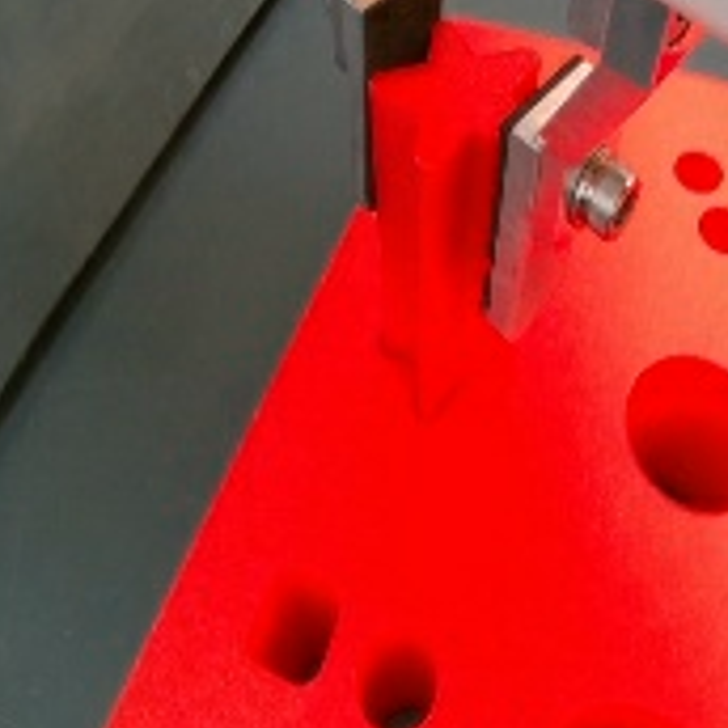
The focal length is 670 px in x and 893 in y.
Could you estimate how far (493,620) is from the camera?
0.484ft

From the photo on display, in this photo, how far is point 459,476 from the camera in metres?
0.17

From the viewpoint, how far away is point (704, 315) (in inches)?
7.02

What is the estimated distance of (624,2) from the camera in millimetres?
98

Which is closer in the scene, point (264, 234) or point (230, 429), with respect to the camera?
point (230, 429)

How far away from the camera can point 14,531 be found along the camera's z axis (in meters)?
0.23

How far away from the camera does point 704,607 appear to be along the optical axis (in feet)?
0.47

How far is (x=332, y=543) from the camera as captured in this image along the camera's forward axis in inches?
6.31

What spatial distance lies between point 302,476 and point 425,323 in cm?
4.5

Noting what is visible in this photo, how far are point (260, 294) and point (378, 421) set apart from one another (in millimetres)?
107

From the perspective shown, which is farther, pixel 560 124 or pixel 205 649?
pixel 205 649

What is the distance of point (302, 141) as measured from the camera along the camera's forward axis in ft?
0.99

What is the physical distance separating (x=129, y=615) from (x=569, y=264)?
157 millimetres

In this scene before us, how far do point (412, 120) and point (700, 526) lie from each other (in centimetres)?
9.8

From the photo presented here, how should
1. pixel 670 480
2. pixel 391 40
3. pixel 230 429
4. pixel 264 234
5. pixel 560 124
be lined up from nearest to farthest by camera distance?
1. pixel 560 124
2. pixel 391 40
3. pixel 670 480
4. pixel 230 429
5. pixel 264 234

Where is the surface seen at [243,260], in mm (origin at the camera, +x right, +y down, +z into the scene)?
(-49, -32, 275)

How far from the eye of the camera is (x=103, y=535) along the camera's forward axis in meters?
0.23

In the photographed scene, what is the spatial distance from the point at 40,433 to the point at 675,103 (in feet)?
0.79

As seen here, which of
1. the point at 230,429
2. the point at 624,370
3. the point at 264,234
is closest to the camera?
the point at 624,370

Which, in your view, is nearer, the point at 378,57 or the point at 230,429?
the point at 378,57

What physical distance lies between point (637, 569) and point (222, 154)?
0.748 feet

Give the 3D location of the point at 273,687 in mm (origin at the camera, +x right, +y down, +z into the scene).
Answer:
(-20, 53, 146)

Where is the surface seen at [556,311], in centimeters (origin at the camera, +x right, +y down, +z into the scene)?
(5.5, -1.1, 18.4)
